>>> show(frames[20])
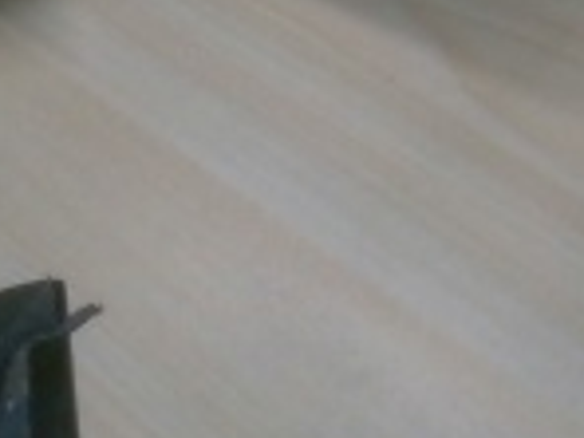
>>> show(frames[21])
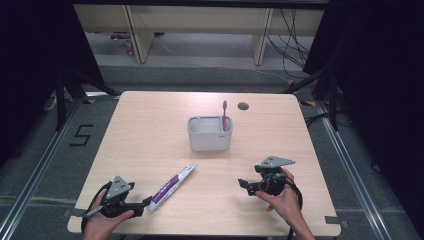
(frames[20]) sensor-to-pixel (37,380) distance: 9cm
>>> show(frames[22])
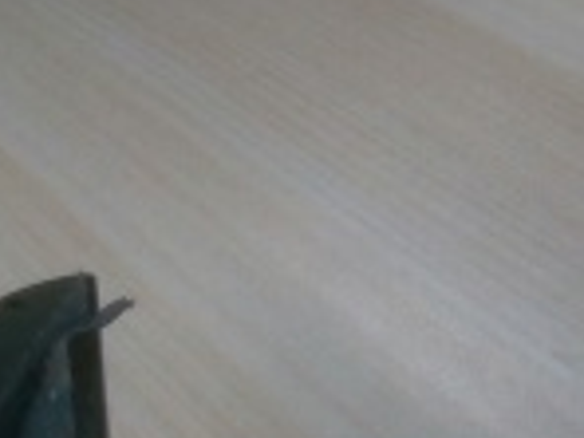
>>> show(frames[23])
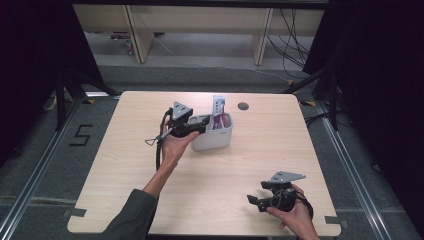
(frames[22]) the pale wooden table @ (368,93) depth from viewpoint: 17cm
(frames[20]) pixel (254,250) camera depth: 19cm
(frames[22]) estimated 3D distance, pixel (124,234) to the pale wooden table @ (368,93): 6cm
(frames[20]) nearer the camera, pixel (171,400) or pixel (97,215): pixel (171,400)
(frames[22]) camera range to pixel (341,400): 14cm
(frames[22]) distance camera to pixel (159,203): 17cm
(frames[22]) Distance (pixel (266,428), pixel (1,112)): 10cm
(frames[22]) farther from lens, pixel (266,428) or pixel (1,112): pixel (1,112)
